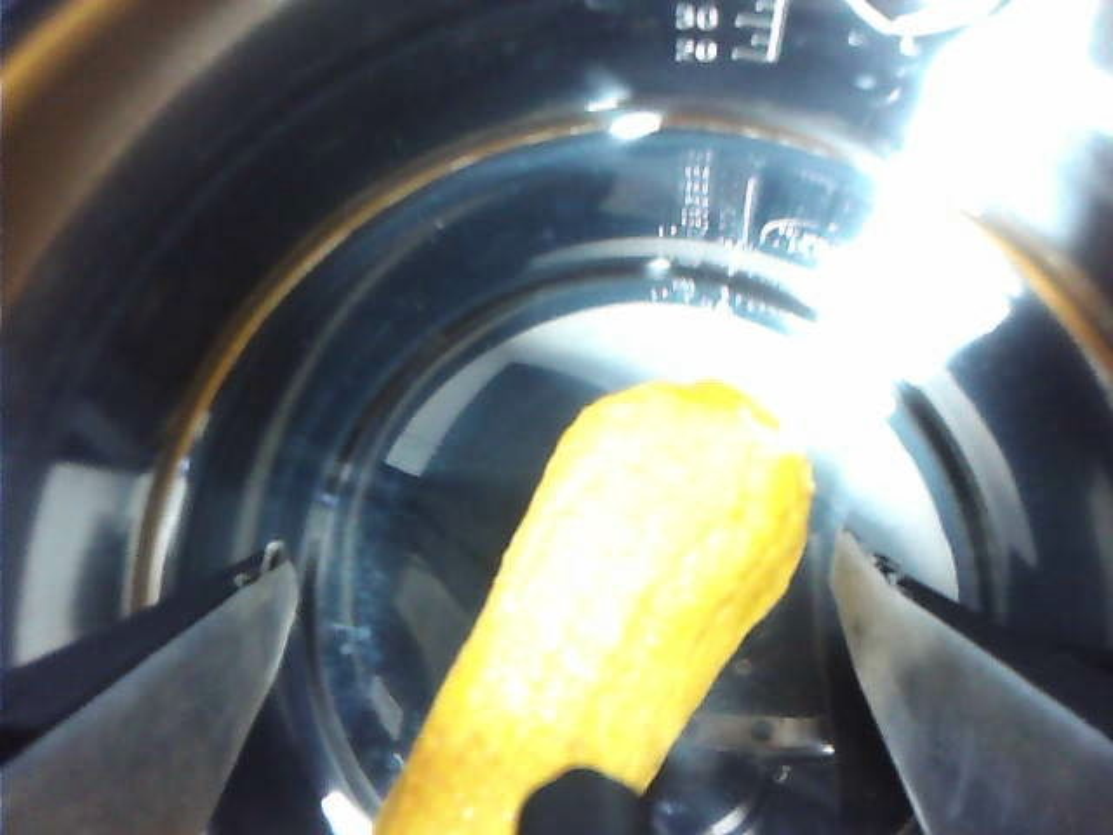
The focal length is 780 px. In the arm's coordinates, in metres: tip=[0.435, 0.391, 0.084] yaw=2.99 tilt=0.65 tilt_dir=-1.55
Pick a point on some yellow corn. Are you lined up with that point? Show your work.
Yellow corn: at (625, 573)
Where the gripper would land if lowered straight down: (569, 566)
Gap right in the picture ≈ 0.012 m
Gap up in the picture ≈ -0.003 m
Picture right, in the arm's axes = (cos(yaw), sin(yaw)) = (cos(2.99), sin(2.99)) = (-0.989, 0.151)
Picture up, in the arm's axes = (-sin(yaw), cos(yaw)) = (-0.151, -0.989)
Move = gap right × picture right + gap up × picture up = 0.012 × (-0.989, 0.151) + (-0.003) × (-0.151, -0.989) = (-0.011, 0.005) m
New position = tip + move = (0.435, 0.391) + (-0.011, 0.005) = (0.424, 0.396) m
Distance to move = √((-0.011)² + 0.005²) = 0.012 m
Lined up (within 0.02 m)? 0.012 < 0.02, so yes
